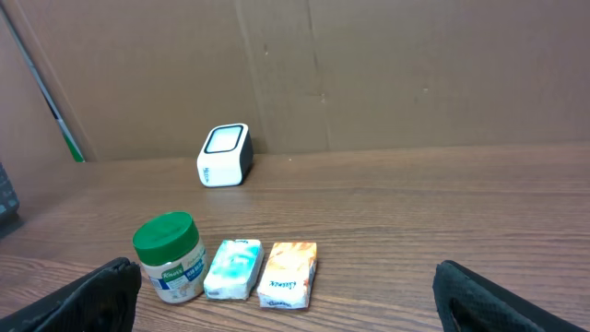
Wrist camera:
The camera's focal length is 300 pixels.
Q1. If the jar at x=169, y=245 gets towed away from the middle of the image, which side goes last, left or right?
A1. right

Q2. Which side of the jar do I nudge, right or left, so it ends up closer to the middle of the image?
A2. left

